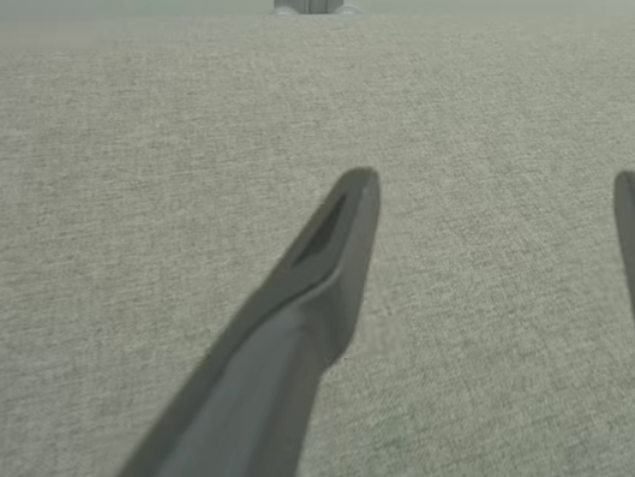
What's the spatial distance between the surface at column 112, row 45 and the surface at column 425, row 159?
172 mm
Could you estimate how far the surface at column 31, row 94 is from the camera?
266 mm
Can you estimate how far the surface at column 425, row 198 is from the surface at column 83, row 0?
518 mm
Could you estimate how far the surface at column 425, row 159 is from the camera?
231 mm
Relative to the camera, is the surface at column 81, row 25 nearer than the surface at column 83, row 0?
Yes
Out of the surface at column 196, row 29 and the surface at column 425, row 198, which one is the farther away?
The surface at column 196, row 29
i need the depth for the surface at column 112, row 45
307 mm
